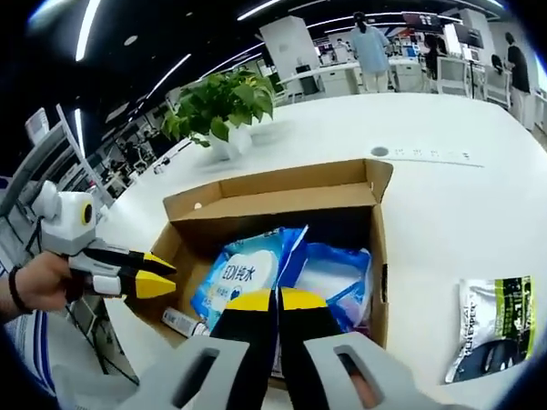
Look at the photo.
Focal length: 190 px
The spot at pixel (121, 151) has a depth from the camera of 165.2 in.
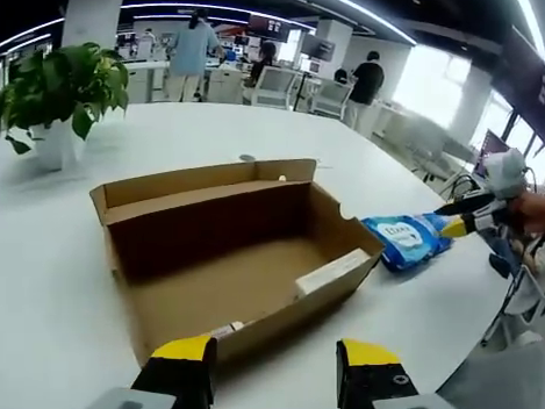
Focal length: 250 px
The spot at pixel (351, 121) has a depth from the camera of 129.3 in.
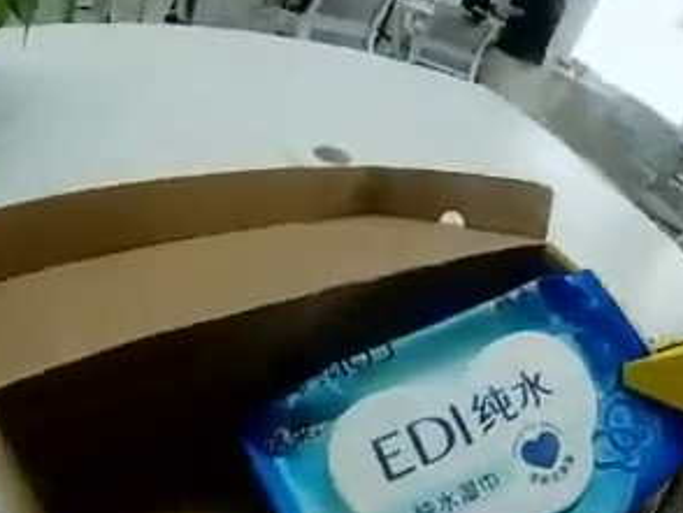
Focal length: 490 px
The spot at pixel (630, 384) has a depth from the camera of 6.6 in.
